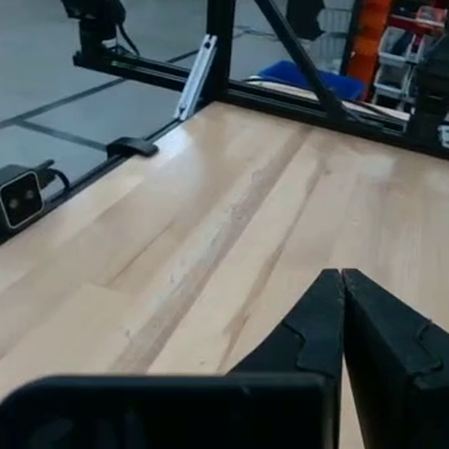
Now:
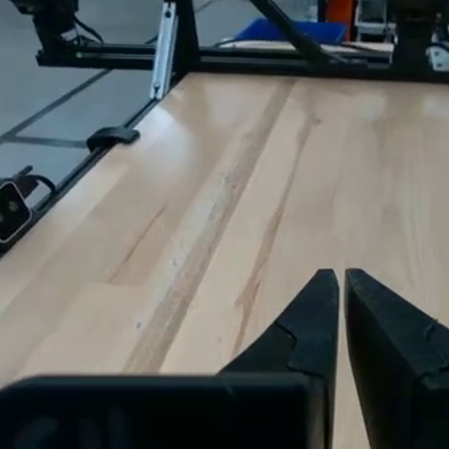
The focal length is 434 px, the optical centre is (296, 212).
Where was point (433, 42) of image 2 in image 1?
[446, 120]
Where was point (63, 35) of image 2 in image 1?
[104, 42]
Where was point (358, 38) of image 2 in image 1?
[375, 98]
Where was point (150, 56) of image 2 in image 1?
[180, 78]
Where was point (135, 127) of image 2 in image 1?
[155, 142]
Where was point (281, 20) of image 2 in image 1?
[311, 72]
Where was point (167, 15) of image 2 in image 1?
[207, 45]
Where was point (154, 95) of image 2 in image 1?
[178, 115]
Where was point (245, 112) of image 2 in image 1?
[261, 150]
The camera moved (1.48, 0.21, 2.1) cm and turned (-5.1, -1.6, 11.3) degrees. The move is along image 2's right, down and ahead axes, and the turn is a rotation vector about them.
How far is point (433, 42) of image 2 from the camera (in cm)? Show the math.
Same point in image 1: (446, 120)
Lens distortion: small
Corrected for the turn = (446, 120) rotated by (5.1, 1.6, -11.3) degrees = (438, 48)
Parallax in y = 48 - 42 = 6 px, too small to triangulate
Depth by eye ≈ 65.5 cm
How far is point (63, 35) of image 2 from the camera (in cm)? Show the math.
Same point in image 1: (104, 42)
Lens distortion: small
Corrected for the turn = (104, 42) rotated by (5.1, 1.6, -11.3) degrees = (78, 40)
Parallax in x = 78 - 63 = 15 px
Pixels from centre = 78 - 296 = -218 px
Depth = (focal length · move right - pixels from centre · move ahead) / parallax = (434 · 1.48 - (-218) · 2.1) / 15 = (642.32 - (-457.8)) / 15 = 1100.12 / 15 = 73.3 cm
